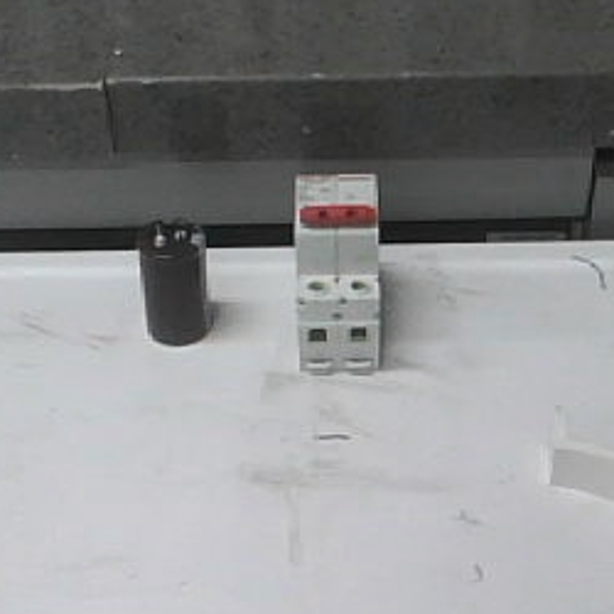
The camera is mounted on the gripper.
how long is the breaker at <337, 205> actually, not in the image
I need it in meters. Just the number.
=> 0.084
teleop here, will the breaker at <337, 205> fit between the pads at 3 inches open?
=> Yes
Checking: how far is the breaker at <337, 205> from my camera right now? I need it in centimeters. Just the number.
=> 50.2
